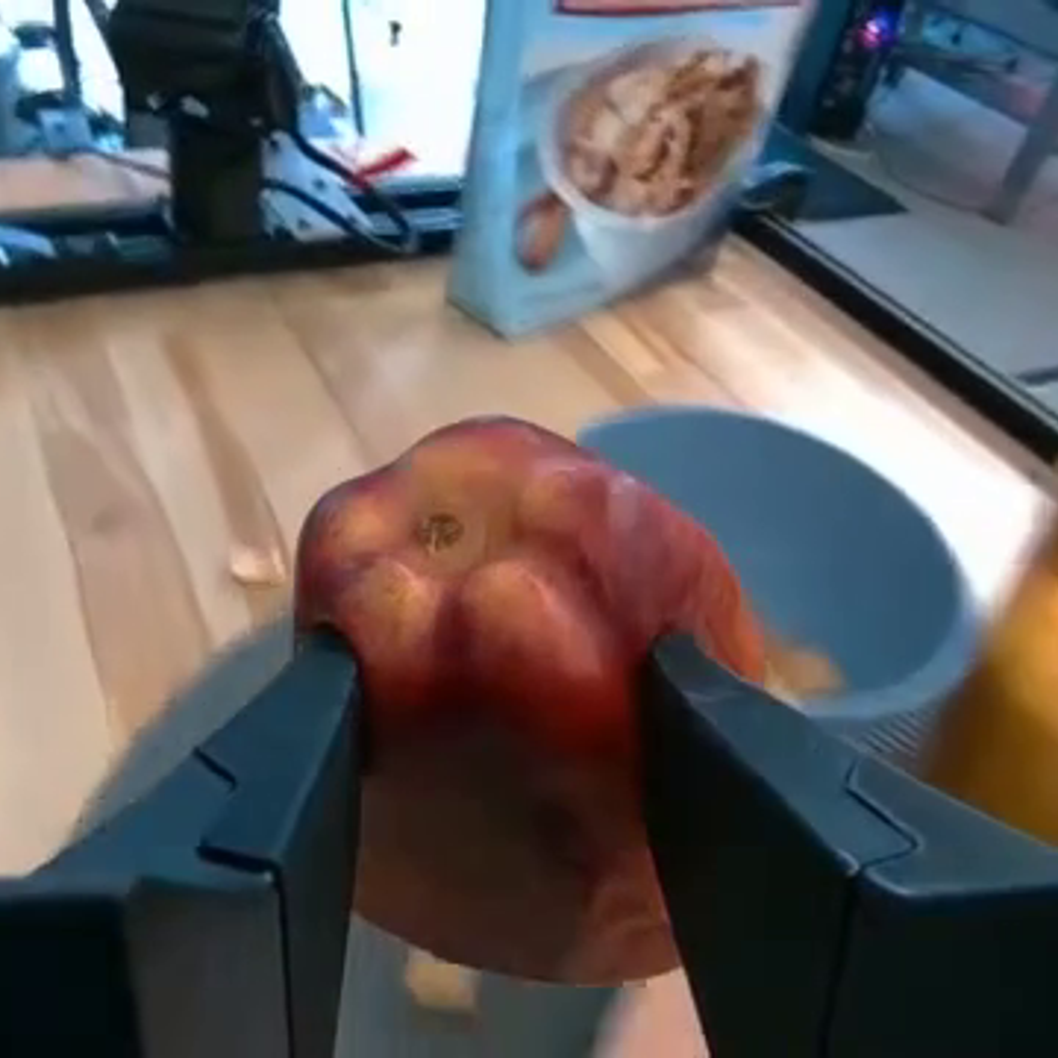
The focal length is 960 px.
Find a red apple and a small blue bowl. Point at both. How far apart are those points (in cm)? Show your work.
Red apple: at (504, 568), depth ≈ 10.0 cm
Small blue bowl: at (830, 542), depth ≈ 37.4 cm
Gap across the image ≈ 14.9 cm
Depth gap = 37.4 − 10.0 = 27.4 cm
Straight-line distance = √(gap across the image² + depth gap²) = √(14.9² + 27.4²) = 31.2 cm
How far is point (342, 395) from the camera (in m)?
0.488
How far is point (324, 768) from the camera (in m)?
0.076
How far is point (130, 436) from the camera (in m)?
0.445
